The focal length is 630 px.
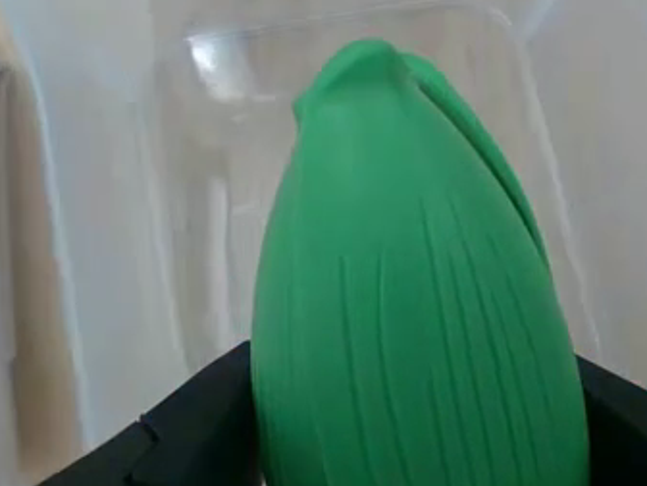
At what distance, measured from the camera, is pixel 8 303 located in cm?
17.8

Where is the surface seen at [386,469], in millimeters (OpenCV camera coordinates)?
(7, 25, 68)

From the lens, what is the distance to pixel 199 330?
0.583 feet

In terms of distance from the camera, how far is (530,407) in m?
0.069

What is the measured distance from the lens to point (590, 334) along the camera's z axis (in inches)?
6.98

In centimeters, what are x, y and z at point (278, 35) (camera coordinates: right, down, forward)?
(-1.3, -6.3, 19.3)

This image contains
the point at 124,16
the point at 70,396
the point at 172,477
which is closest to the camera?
the point at 172,477

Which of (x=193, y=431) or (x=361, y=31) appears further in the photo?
(x=361, y=31)

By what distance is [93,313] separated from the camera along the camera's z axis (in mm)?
178

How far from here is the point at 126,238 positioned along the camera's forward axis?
0.598 feet

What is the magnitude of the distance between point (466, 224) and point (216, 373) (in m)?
0.043

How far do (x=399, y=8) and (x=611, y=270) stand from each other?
103 millimetres

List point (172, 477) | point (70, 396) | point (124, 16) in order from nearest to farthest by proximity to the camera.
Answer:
point (172, 477)
point (70, 396)
point (124, 16)

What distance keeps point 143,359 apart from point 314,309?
0.383 ft

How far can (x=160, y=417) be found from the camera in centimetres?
7.7

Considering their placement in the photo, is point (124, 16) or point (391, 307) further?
point (124, 16)

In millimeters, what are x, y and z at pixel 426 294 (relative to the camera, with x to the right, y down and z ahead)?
(12, 6, 70)

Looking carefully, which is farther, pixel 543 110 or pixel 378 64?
pixel 543 110

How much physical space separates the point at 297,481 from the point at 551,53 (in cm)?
16.6

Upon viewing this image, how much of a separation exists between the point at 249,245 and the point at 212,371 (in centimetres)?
9.1

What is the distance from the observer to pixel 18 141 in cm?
18.8

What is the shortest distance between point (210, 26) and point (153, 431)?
15.0 centimetres

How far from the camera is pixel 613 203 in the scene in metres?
0.184
